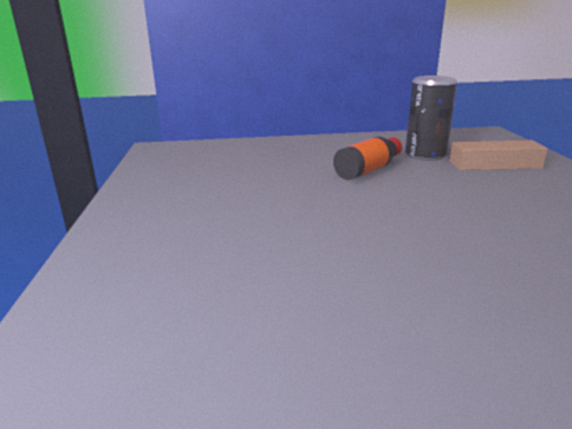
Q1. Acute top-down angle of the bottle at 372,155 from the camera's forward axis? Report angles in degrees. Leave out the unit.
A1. 45

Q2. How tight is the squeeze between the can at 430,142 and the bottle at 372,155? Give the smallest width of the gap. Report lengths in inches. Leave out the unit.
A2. 1

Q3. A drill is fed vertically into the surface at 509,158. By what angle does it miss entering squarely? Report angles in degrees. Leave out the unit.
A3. 90

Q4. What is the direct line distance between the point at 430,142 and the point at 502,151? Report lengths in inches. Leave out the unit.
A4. 4

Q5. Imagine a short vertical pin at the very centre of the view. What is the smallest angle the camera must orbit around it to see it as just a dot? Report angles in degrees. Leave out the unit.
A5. 65

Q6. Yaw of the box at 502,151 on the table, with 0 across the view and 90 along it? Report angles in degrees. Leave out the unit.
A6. 1

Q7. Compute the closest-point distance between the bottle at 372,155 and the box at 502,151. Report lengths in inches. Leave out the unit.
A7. 3

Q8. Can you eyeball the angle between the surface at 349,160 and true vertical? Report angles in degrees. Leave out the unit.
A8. 1

